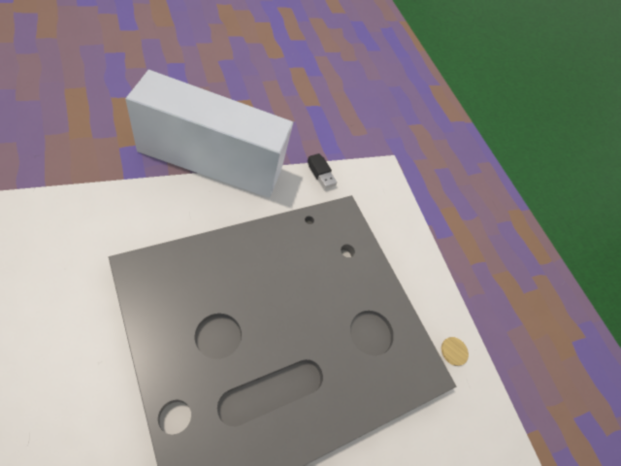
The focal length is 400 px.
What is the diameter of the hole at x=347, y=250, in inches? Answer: 0.4
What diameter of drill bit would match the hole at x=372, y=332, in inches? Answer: 1.2
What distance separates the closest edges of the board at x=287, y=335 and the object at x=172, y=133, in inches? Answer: 0.8
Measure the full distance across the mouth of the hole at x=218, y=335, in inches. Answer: 1.1
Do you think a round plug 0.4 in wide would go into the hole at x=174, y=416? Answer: yes
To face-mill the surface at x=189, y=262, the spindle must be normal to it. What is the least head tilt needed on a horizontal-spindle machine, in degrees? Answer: 90
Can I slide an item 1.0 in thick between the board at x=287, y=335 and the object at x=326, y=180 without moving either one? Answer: no
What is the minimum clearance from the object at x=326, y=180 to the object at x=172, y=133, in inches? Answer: 0.9
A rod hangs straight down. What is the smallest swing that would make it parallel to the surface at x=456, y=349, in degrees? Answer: 90
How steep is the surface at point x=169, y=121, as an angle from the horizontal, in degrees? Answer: 90
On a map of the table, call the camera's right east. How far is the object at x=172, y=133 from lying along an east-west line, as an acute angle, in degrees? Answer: 15
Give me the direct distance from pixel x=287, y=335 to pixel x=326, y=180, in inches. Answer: 5.4
